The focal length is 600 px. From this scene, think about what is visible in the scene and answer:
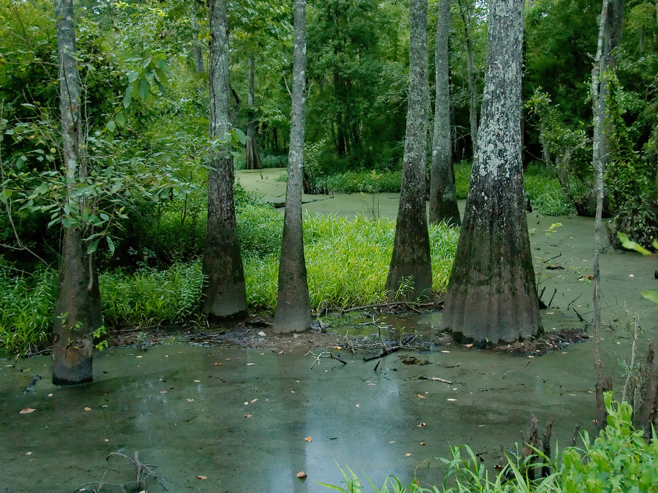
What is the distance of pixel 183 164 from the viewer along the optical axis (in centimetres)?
568

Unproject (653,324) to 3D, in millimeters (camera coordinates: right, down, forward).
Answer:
(3849, 921, 7097)

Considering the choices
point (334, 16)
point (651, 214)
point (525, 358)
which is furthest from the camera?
point (334, 16)

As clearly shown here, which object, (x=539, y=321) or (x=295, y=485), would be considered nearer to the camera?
(x=295, y=485)

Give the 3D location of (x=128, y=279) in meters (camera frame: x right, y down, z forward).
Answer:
(-2.82, 0.46, 8.48)

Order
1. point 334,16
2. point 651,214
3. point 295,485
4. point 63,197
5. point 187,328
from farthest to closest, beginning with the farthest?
point 334,16
point 651,214
point 187,328
point 63,197
point 295,485

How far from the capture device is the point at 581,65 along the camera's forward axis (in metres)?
23.5

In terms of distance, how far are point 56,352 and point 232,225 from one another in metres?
2.70

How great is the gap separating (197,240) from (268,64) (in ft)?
20.9

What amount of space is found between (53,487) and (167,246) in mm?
6045

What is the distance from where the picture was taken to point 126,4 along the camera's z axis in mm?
11309

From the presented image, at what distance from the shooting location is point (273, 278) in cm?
869

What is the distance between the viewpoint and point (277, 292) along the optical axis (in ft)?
27.0

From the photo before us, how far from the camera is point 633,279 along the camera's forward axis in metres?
9.08

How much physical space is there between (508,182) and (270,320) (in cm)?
339

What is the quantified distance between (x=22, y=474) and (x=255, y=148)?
96.8ft

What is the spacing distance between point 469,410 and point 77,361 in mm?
3605

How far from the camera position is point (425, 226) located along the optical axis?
8.22m

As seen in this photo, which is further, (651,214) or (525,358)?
(651,214)

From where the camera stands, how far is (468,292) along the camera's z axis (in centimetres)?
675

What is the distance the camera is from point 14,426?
4.88 m

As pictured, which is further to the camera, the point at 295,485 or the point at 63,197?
the point at 63,197

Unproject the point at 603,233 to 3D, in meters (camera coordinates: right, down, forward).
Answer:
(5.91, -0.28, 12.89)
